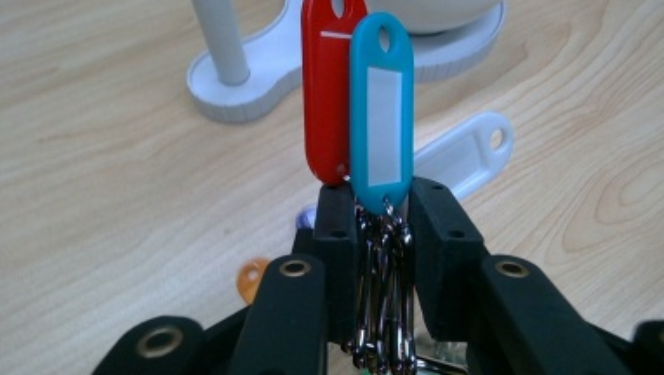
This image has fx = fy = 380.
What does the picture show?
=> A black gripper holds a bunch of metal rings with colorful plastic key tags above a light wood-grain surface, with a white stand behind.
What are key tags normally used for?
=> They are used to label keys so they can be told apart.
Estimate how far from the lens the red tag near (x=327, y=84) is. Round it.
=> roughly 10 cm
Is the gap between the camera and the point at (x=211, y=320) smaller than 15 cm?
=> no
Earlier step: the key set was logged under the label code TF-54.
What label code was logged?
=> TF-54
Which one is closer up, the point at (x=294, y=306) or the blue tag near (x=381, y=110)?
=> the point at (x=294, y=306)
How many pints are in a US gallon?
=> There are eight pints in a US gallon.
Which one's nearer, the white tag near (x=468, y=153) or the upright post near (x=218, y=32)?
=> the white tag
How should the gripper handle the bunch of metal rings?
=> Keep a firm, steady grip on the rings so none slip out, and move slowly to limit swinging.
